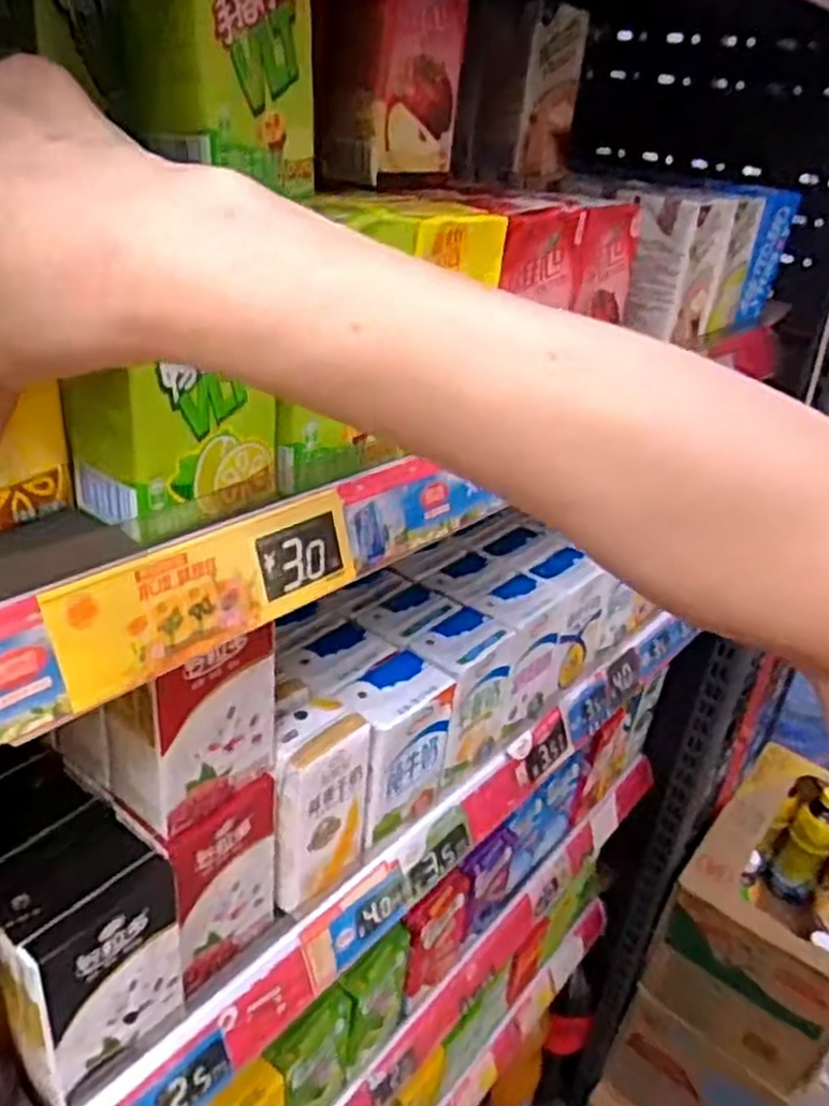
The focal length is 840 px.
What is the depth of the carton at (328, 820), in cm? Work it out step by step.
Opposite edges: (316, 700), (302, 907)
True size ≈ 11.1 cm
Size in pixels = √((316 - 302)² + (907 - 700)²) = 207 px
Distance = focal length · true size / size in pixels = 840 · 11.1 / 207 = 45.0 cm
